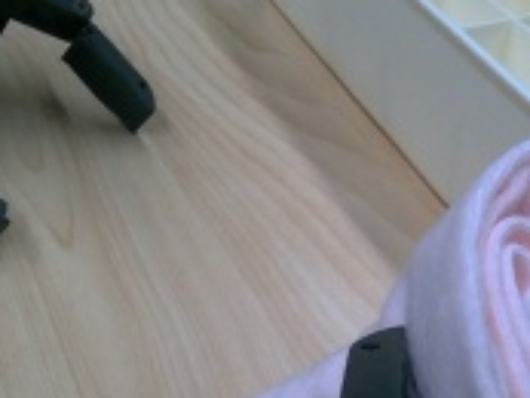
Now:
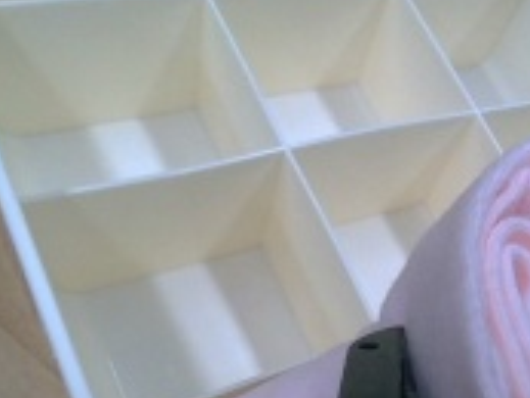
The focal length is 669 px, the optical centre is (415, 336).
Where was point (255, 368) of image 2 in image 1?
hidden
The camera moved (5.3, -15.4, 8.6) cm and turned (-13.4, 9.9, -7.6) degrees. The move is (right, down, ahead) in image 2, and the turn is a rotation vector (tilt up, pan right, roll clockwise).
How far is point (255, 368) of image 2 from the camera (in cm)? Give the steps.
In image 1: hidden, so can't triangulate
Estimated depth ≈ 19.7 cm
